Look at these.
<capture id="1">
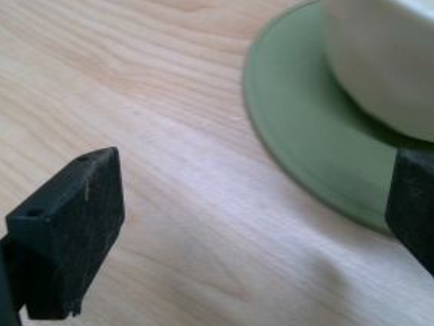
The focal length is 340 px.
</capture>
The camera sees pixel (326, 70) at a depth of 16cm.
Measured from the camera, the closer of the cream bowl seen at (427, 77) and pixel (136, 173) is the cream bowl seen at (427, 77).
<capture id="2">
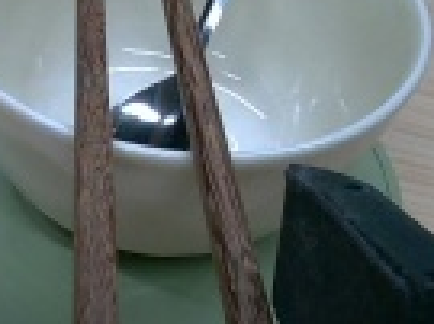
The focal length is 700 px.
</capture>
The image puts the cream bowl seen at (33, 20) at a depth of 21cm.
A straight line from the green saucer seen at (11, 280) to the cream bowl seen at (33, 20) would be 8cm long.
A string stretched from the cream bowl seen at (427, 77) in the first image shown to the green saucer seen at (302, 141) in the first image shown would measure 6cm.
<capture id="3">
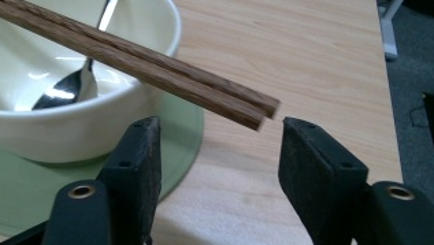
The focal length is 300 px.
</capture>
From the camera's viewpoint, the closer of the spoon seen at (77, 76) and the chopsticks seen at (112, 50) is the chopsticks.
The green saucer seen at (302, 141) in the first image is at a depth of 14cm.
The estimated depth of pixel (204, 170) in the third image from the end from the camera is 14cm.
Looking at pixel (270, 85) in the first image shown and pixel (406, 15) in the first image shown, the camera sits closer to pixel (406, 15) in the first image shown.
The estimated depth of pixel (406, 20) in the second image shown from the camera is 19cm.
